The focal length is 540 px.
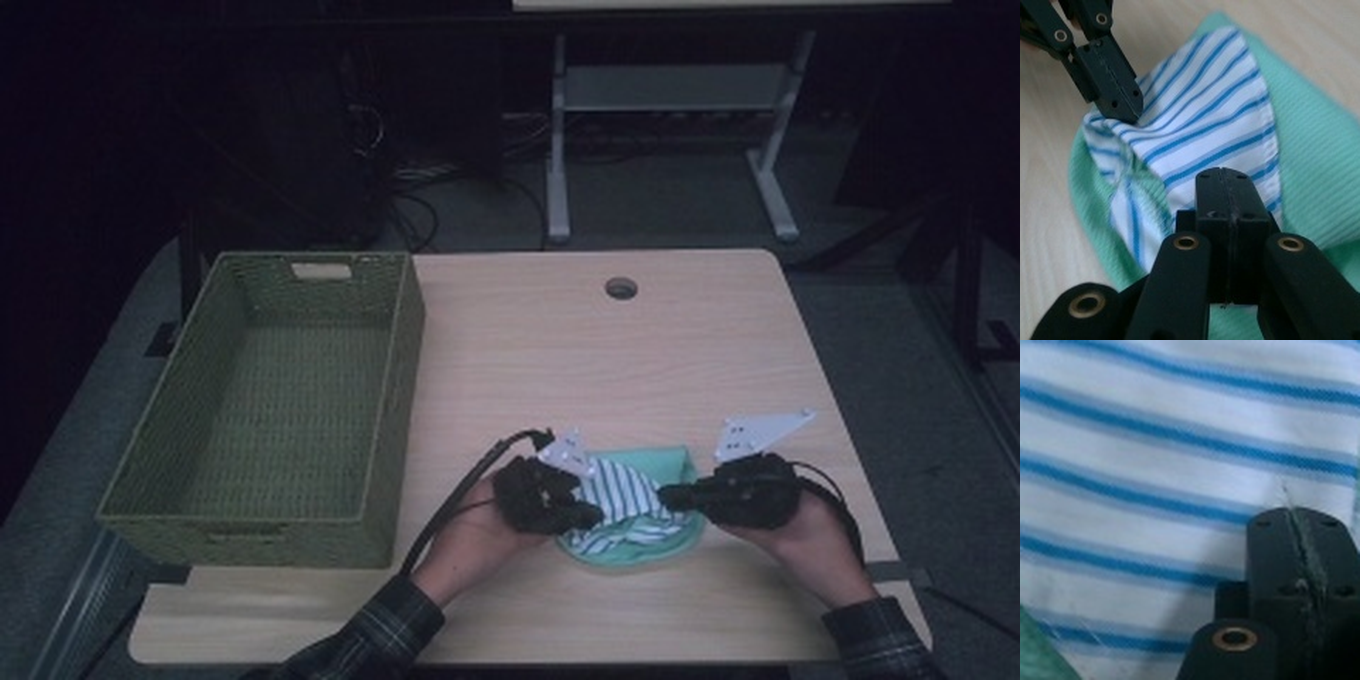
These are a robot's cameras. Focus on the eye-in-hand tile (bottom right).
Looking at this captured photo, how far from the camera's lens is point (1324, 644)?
74mm

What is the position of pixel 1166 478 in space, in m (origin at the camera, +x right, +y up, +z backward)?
(-0.004, 0.006, -0.111)

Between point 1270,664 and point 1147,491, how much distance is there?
53 millimetres

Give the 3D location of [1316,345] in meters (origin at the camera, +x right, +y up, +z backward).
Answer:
(0.029, 0.038, -0.122)

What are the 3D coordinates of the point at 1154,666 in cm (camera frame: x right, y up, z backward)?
(-0.6, -2.9, -9.9)

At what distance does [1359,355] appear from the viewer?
0.12 meters

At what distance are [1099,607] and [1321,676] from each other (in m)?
0.04

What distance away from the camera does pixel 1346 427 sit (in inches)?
4.62

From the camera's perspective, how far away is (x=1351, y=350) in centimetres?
12.1

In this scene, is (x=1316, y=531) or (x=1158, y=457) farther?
(x=1158, y=457)

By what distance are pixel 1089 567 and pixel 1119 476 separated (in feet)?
0.06

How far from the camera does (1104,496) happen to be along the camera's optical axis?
0.11m

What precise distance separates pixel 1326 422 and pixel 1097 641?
0.07m

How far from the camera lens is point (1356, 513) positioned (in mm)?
121

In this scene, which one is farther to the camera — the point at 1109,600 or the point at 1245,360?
the point at 1245,360

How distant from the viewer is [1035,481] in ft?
0.36

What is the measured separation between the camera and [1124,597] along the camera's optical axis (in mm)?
101

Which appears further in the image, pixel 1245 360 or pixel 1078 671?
pixel 1245 360

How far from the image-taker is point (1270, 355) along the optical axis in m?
0.12

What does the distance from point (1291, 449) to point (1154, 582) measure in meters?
0.04
